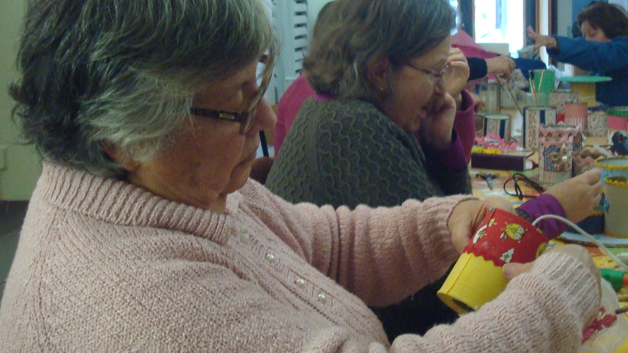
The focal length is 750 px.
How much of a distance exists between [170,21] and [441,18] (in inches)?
41.5

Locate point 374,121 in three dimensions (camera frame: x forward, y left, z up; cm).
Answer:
(152, -12, 11)

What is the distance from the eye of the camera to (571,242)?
160 centimetres

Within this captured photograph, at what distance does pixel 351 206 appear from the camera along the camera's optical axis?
147 centimetres

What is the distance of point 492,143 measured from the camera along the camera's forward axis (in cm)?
267

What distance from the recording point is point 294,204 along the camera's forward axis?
1.48 metres

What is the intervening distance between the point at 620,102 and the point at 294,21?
117 inches

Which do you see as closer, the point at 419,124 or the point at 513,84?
the point at 419,124

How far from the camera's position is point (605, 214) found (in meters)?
1.59

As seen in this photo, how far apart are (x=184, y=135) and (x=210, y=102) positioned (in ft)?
0.14

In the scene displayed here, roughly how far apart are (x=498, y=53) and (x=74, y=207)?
4.03 metres

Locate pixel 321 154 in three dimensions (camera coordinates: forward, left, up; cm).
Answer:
(151, -1, 4)

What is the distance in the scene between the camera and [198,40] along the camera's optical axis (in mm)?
753

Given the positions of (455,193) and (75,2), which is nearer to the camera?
(75,2)

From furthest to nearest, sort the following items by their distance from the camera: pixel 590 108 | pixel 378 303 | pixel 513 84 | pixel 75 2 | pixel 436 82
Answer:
pixel 513 84 > pixel 590 108 > pixel 436 82 > pixel 378 303 > pixel 75 2

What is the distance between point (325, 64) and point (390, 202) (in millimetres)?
414

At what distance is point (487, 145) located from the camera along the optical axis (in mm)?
2659

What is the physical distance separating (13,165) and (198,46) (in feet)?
4.15

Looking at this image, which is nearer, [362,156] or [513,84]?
[362,156]

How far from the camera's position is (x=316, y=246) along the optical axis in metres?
1.26

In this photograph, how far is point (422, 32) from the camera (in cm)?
166

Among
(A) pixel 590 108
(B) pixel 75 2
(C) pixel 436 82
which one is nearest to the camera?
(B) pixel 75 2

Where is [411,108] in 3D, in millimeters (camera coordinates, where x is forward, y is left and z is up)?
(1718, -224, 157)
